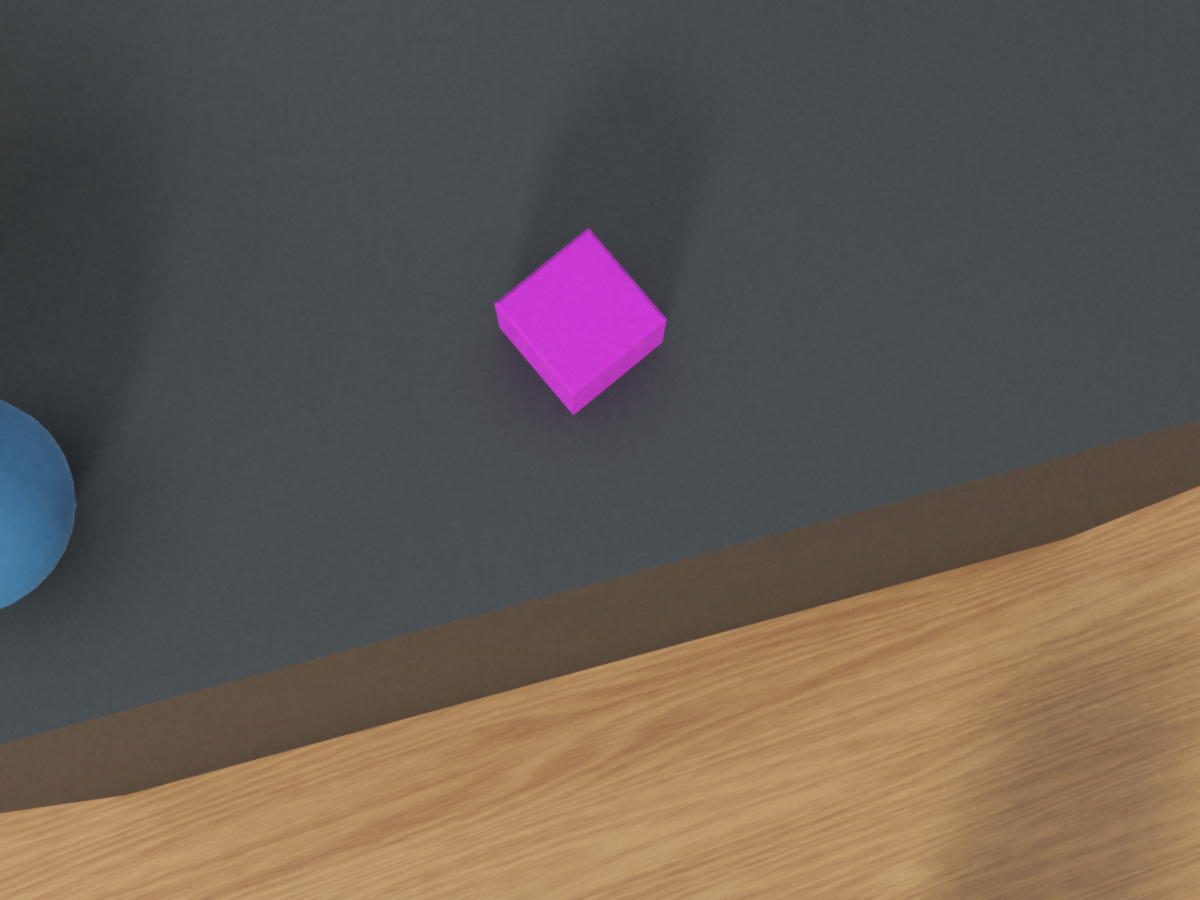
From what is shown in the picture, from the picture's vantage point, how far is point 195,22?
1.223 ft

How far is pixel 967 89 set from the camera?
372mm

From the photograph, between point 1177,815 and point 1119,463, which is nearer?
point 1119,463

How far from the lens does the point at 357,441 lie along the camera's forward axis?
0.361 meters

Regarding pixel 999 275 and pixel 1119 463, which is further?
pixel 1119 463

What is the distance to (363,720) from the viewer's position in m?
0.736

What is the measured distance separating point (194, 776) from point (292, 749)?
0.046 metres

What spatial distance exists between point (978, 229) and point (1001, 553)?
0.481 meters

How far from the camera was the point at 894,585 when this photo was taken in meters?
0.867

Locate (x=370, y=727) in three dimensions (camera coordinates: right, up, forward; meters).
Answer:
(-0.102, -0.123, 0.844)

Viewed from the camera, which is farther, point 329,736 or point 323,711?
point 329,736

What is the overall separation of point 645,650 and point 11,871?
0.300 meters

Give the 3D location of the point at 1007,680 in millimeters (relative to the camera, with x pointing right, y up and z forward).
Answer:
(184, -104, 863)

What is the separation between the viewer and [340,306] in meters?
0.365

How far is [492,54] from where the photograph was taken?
37.2cm

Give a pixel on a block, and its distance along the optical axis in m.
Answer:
(580, 321), 0.342 m

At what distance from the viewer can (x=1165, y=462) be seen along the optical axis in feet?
1.561

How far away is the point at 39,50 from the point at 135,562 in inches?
4.03
